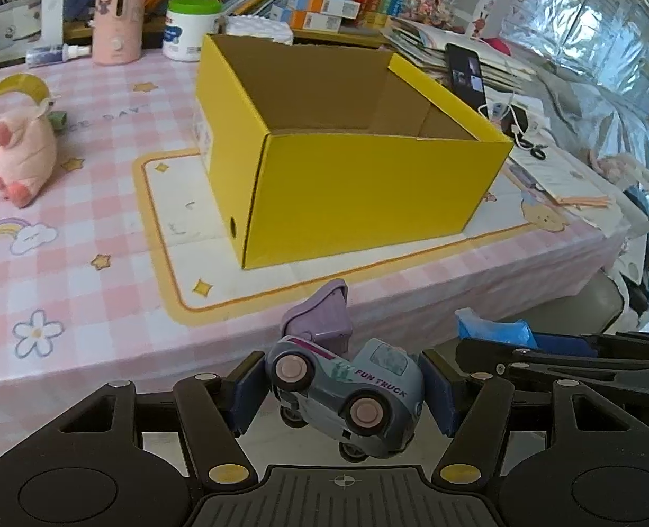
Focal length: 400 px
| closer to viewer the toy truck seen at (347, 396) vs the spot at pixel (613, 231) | toy truck seen at (347, 396) |
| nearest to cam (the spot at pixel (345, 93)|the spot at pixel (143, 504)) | spot at pixel (143, 504) |
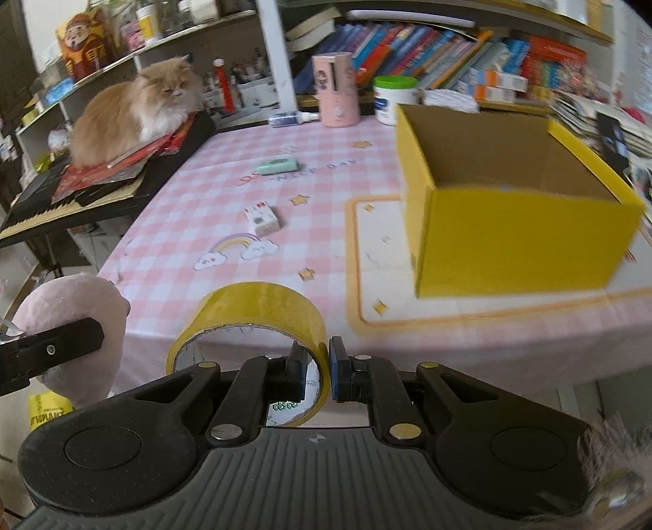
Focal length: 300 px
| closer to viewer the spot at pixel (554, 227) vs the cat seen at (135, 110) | spot at pixel (554, 227) |
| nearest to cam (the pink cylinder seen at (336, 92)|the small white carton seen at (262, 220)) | small white carton |
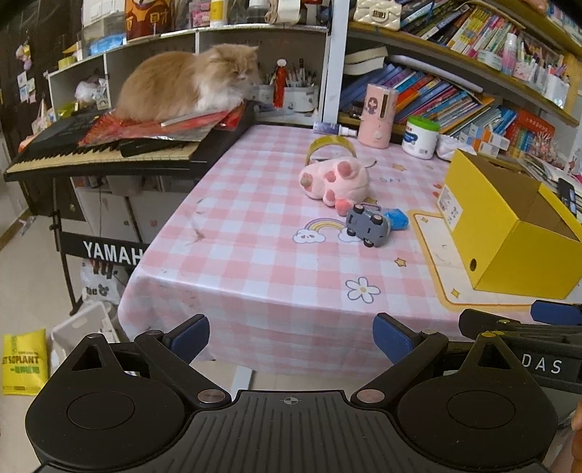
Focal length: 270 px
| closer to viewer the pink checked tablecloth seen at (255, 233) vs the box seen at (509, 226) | box |
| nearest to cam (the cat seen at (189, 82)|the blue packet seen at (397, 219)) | blue packet |
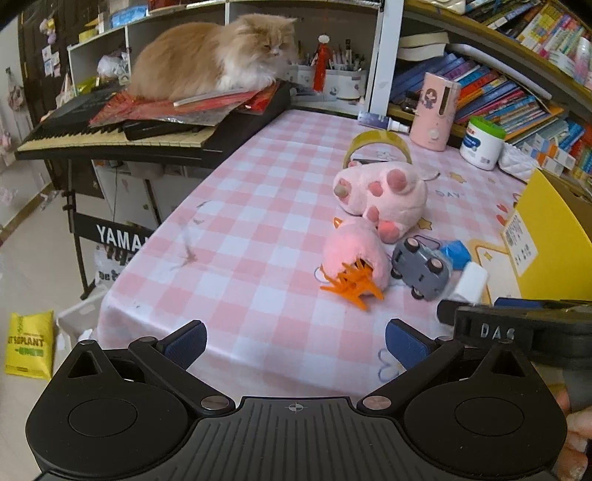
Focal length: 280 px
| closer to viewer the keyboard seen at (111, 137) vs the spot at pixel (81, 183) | keyboard seen at (111, 137) |
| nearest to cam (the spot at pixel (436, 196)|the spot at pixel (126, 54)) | spot at pixel (436, 196) |
